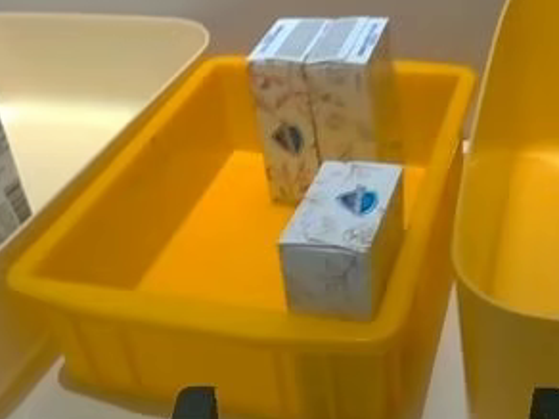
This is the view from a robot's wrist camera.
Pick the farther one: the surface at column 437, row 305 or the surface at column 307, row 217. Reply in plain English.
The surface at column 437, row 305 is the farther one.
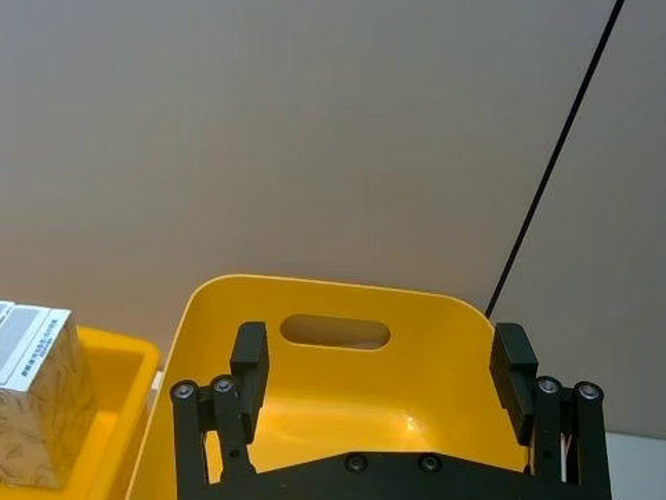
Pick the farther one: the surface at column 293, row 91 or the surface at column 187, row 203. Reply in plain English.
The surface at column 187, row 203 is the farther one.
